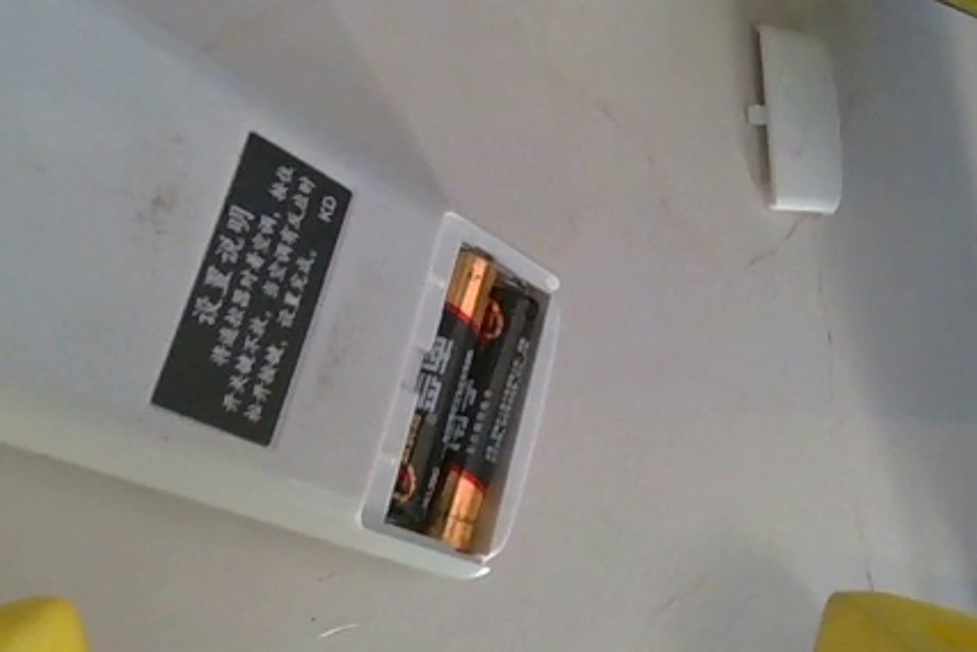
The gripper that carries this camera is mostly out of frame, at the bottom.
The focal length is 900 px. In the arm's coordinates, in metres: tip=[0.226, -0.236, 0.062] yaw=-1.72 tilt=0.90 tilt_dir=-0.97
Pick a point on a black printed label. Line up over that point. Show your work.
Black printed label: at (243, 328)
Going straight down, the gripper lands at: (229, 580)
Offset right in the image ≈ -0.008 m
Offset up in the image ≈ 0.034 m
Image right, in the arm's axes = (cos(yaw), sin(yaw)) = (cos(-1.72), sin(-1.72)) = (-0.149, -0.989)
Image up, in the arm's axes = (-sin(yaw), cos(yaw)) = (0.989, -0.149)
Move = offset right · image right + offset up · image up = -0.008 · (-0.149, -0.989) + 0.034 · (0.989, -0.149) = (0.035, 0.003) m
New position = tip + move = (0.226, -0.236) + (0.035, 0.003) = (0.261, -0.233) m
Distance to move = √(0.035² + 0.003²) = 0.035 m
Already lined up (within 0.02 m)? 0.035 ≥ 0.02, so no
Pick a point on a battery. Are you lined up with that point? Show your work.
Battery: at (447, 362)
Going straight down, the gripper lands at: (229, 580)
Offset right in the image ≈ 0.028 m
Offset up in the image ≈ 0.031 m
Image right, in the arm's axes = (cos(yaw), sin(yaw)) = (cos(-1.72), sin(-1.72)) = (-0.149, -0.989)
Image up, in the arm's axes = (-sin(yaw), cos(yaw)) = (0.989, -0.149)
Move = offset right · image right + offset up · image up = 0.028 · (-0.149, -0.989) + 0.031 · (0.989, -0.149) = (0.026, -0.032) m
New position = tip + move = (0.226, -0.236) + (0.026, -0.032) = (0.252, -0.268) m
Distance to move = √(0.026² + (-0.032)²) = 0.041 m
Lined up (within 0.02 m)? 0.041 ≥ 0.02, so no
